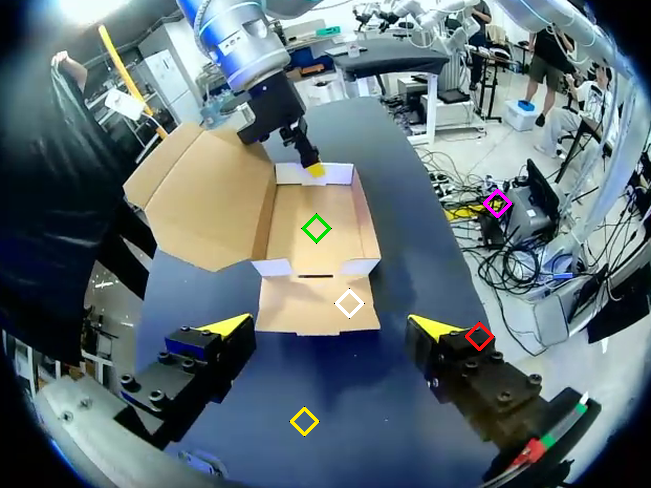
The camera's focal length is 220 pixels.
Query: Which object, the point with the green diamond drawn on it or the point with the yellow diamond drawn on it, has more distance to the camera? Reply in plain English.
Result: Looks like the point with the green diamond drawn on it.
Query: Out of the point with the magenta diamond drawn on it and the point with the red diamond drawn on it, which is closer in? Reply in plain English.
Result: The point with the red diamond drawn on it, by the look of it.
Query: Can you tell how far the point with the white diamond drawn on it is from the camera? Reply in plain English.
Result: Estimated at 25.2 cm.
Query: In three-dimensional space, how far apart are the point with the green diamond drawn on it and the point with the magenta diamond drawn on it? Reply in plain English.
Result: About 124.7 cm.
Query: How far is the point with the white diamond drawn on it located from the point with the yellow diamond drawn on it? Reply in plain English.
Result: It's about 17.4 cm.
